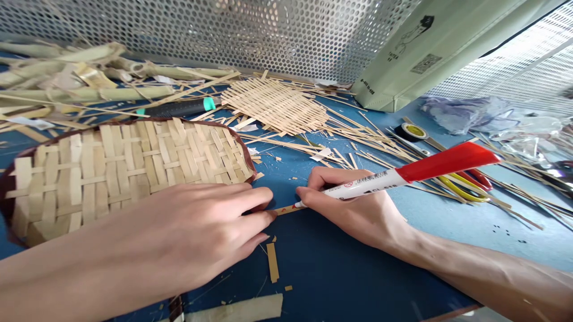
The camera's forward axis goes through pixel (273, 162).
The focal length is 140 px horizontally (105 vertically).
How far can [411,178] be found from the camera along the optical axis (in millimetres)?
97

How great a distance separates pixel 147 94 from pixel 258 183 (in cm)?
27.2

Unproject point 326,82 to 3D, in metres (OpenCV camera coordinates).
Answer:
(0.152, -0.305, 0.408)

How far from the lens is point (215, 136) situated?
20.9 cm

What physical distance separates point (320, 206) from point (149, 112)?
288 mm

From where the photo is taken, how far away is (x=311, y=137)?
274mm

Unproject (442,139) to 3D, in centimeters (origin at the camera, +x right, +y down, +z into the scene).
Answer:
(45.0, -7.9, 37.5)

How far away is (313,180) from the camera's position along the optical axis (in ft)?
0.509

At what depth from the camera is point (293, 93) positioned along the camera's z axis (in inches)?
13.18

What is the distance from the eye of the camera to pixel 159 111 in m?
0.218

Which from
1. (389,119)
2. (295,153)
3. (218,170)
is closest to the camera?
(218,170)

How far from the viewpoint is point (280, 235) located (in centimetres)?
16.0

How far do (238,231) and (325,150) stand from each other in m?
0.214

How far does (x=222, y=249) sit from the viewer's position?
8.1 cm

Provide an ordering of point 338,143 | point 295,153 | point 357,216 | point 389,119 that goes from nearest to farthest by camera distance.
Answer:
point 357,216, point 295,153, point 338,143, point 389,119

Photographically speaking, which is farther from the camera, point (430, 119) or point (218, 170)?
point (430, 119)

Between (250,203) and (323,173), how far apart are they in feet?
0.275

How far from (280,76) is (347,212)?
0.445 metres

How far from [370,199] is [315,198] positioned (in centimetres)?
4.9

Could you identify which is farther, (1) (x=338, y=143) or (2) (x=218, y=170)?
(1) (x=338, y=143)

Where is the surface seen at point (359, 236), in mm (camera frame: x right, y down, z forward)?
(77, 89, 127)

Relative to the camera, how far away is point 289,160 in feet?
0.754
